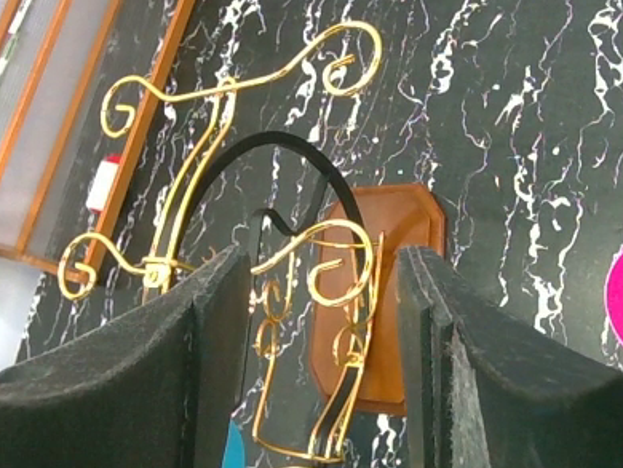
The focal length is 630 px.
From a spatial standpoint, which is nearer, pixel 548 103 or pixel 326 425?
pixel 548 103

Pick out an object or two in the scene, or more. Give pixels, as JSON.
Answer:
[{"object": "rack", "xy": [347, 226]}]

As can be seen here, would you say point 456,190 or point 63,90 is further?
point 63,90

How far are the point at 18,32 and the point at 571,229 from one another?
714 millimetres

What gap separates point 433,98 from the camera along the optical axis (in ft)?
2.056

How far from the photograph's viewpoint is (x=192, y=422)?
0.342 ft

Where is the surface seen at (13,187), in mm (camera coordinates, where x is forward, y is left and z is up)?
(888, 408, 65)

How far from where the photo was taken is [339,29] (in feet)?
2.272

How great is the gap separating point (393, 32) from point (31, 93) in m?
0.450

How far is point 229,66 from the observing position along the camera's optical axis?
2.637 ft

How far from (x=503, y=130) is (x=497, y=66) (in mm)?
68

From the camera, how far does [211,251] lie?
75.1cm

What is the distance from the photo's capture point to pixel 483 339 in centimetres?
8.7

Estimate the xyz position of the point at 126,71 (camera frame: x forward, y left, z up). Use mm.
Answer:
(914, 266, 237)

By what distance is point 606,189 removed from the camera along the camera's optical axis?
517mm

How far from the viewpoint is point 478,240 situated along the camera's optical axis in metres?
0.572

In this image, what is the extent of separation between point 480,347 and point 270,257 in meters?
0.619
